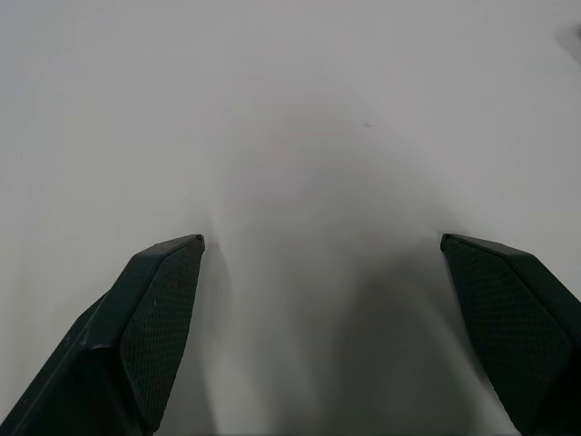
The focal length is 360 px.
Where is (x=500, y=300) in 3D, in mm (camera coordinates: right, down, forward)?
(43, 17, 73)

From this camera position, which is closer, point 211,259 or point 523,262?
point 523,262

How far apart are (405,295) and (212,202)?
6.4cm

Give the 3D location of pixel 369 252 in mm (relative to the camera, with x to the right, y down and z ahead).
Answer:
(22, 10, 102)

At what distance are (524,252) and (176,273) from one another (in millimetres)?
76

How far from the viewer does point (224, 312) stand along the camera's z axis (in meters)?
0.096

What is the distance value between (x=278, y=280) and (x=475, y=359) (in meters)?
0.053

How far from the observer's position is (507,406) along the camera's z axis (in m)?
0.072

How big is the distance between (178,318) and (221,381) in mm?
20

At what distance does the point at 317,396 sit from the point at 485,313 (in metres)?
0.043

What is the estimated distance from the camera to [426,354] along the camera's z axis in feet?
0.289

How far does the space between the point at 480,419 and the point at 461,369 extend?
0.011 m

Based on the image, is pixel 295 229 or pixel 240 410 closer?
pixel 240 410

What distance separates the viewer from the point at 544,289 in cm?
6.5

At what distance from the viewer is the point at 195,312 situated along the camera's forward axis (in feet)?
0.314

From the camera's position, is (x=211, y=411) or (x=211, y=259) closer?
(x=211, y=411)

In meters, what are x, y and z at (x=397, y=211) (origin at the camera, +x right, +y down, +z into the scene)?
(0.032, -0.002, 0.108)

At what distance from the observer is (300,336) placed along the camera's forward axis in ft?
0.299

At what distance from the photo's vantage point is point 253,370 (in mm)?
88

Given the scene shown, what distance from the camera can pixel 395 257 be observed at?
0.101 metres

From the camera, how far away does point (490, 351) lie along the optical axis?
0.077 m
